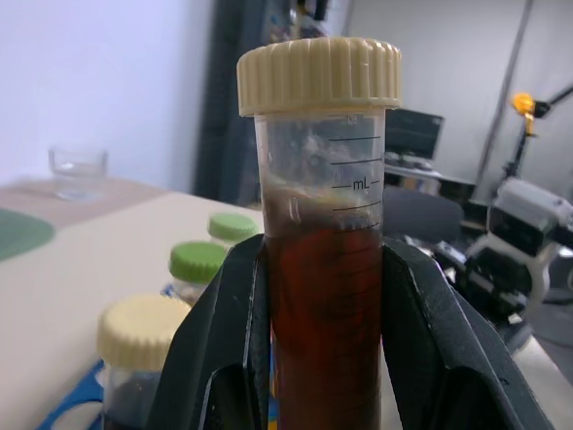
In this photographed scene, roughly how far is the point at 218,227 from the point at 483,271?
0.205m

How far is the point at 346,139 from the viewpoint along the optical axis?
73mm

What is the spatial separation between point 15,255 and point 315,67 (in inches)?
17.74

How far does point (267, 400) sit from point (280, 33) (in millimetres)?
1304

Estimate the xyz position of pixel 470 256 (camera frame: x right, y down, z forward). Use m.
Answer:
(0.146, 0.033, 0.305)

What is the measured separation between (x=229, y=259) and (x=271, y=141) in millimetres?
25

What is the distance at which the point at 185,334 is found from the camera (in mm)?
64

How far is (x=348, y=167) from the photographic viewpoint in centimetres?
7.4

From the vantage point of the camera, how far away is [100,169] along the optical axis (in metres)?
0.647

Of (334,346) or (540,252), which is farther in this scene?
(540,252)

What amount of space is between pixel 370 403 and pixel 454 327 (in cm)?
3.7

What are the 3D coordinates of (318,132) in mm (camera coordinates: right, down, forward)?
(6, -15, 72)

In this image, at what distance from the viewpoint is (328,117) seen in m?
0.072

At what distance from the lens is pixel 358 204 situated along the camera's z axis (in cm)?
7.5

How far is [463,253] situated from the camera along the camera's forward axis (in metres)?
0.327

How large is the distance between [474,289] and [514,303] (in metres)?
0.029

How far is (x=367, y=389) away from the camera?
0.085 meters

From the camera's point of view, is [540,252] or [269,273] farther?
[540,252]

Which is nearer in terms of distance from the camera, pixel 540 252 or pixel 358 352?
pixel 358 352

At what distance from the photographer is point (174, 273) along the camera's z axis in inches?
7.87

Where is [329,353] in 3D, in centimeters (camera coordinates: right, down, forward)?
(0.9, 2.9, 8.0)
